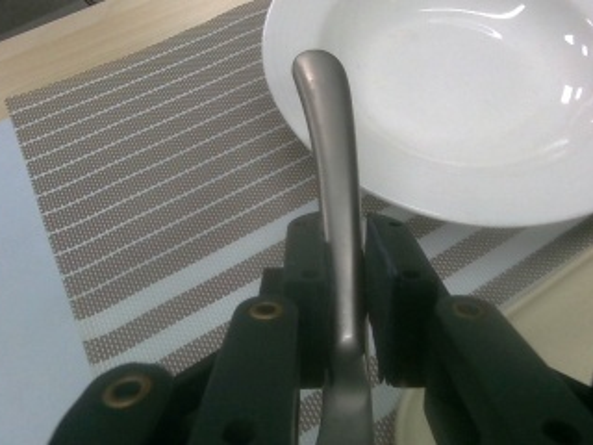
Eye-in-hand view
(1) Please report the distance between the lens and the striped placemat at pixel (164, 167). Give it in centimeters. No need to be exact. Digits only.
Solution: 22
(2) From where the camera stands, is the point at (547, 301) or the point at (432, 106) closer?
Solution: point at (547, 301)
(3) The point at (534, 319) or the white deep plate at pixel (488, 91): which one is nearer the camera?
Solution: point at (534, 319)
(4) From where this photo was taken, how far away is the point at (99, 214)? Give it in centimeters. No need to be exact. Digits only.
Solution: 21
